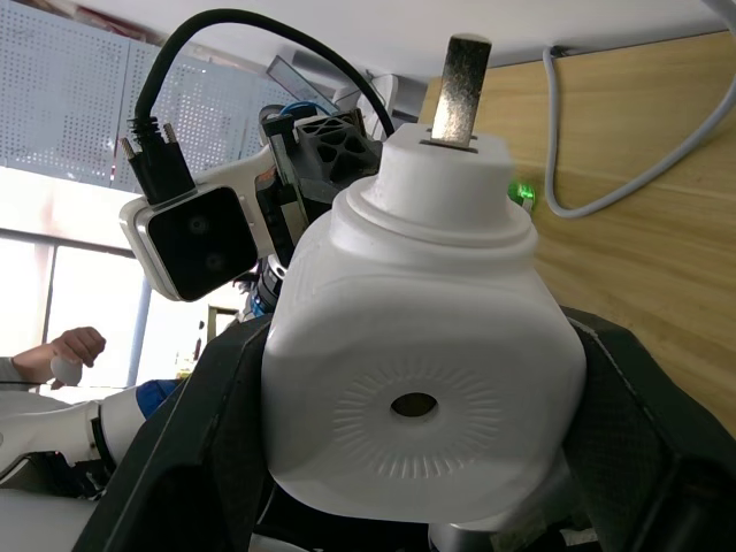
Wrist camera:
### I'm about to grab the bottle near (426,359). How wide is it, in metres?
Around 0.050 metres.

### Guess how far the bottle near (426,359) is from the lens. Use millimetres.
Around 72 millimetres.

